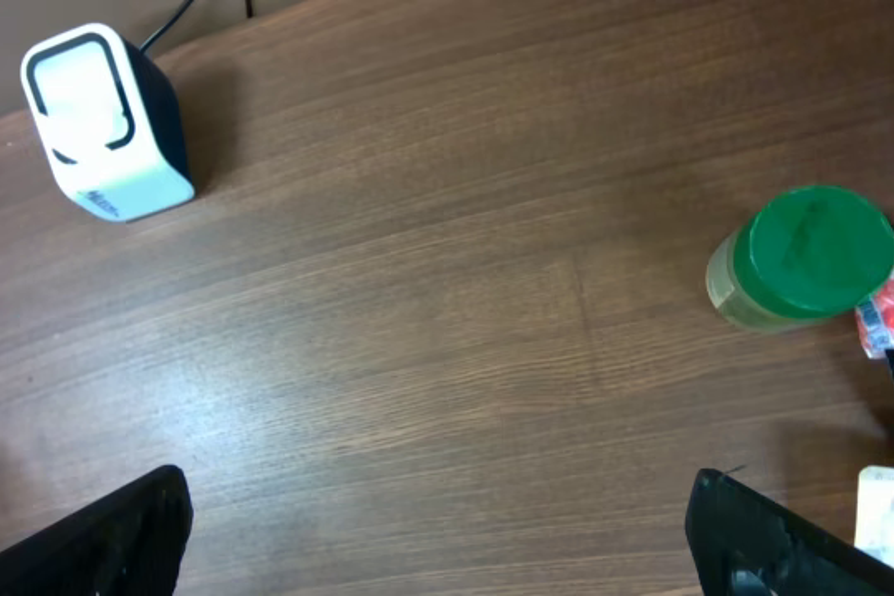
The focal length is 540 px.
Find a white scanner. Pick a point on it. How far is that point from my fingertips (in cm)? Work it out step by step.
Where the fingertips would meet: pixel (437, 494), depth ≈ 9.5 cm
White scanner: pixel (103, 105), depth ≈ 39.2 cm
Ahead = object depth − fingertip depth = 39.2 − 9.5 = 29.7 cm
Right of the fingertips ≈ -24.7 cm
Down from the fingertips ≈ -17.6 cm
Total distance = √(ahead² + right² + down²) = √(29.7² + (-24.7)² + (-17.6)²) = 42.4 cm
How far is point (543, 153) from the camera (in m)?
0.39
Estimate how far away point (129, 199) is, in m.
0.43
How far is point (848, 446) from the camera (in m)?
0.32
